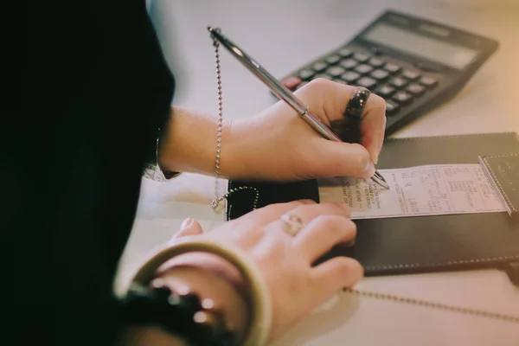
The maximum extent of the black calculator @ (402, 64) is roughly 0.162 m.
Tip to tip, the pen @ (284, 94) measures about 0.143 m.
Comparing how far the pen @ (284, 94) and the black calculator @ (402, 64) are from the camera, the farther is the black calculator.
